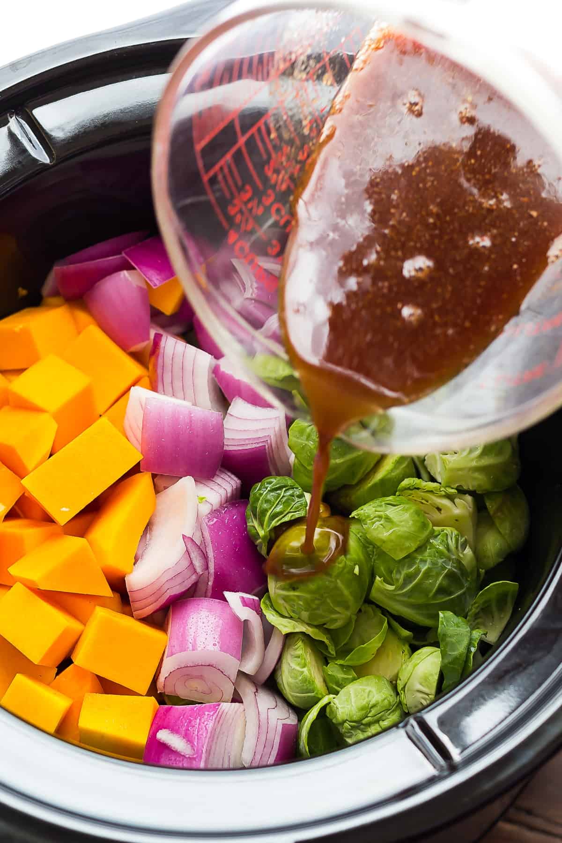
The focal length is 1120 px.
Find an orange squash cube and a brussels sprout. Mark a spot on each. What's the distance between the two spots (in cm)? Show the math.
Orange squash cube: pixel (81, 470), depth ≈ 39.3 cm
Brussels sprout: pixel (430, 580), depth ≈ 37.2 cm
Offset in the image plane ≈ 12.4 cm
Depth offset = 39.3 - 37.2 = 2.1 cm
Straight-line distance = sqrt(offset in the image plane^2 + depth offset^2) = sqrt(12.4^2 + 2.1^2) = 12.6 cm
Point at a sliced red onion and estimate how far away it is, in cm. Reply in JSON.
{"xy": [167, 553], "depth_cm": 39.2}
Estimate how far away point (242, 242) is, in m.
0.319
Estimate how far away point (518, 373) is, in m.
0.310
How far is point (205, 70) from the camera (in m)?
0.305
